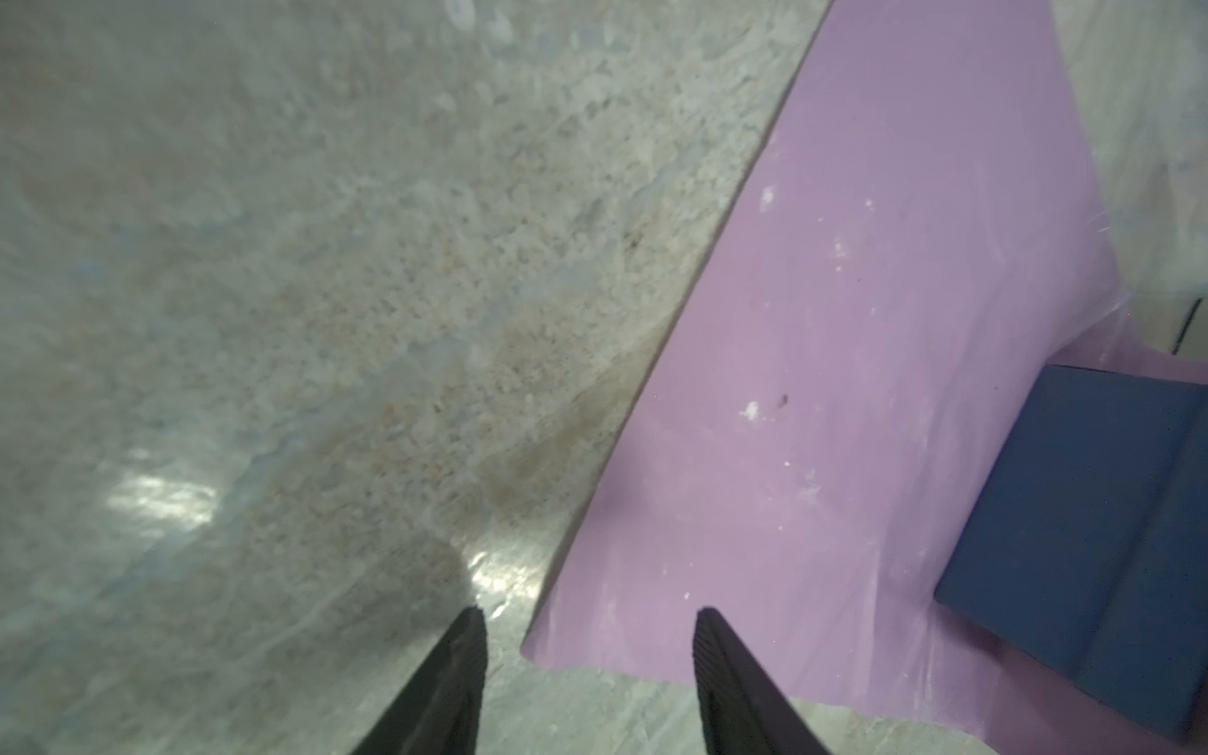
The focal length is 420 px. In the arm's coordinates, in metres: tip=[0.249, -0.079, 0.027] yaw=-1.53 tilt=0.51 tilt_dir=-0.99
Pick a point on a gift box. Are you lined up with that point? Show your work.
Gift box: at (1078, 562)
Going straight down, the gripper lands at: (558, 579)
Gap right in the picture: about 0.220 m
Gap up in the picture: about -0.037 m, ignoring height (the point only appears above the landing spot because of the viewpoint)
Picture right, in the arm's axes = (cos(yaw), sin(yaw)) = (cos(-1.53), sin(-1.53)) = (0.041, -0.999)
Picture up, in the arm's axes = (-sin(yaw), cos(yaw)) = (0.999, 0.041)
Move = gap right * picture right + gap up * picture up = 0.220 * (0.041, -0.999) + (-0.037) * (0.999, 0.041) = (-0.028, -0.221) m
Goal = tip + move = (0.249, -0.079) + (-0.028, -0.221) = (0.221, -0.300) m
Distance to move = sqrt((-0.028)^2 + (-0.221)^2) = 0.223 m
Lined up (within 0.02 m)? 0.223 >= 0.02, so no
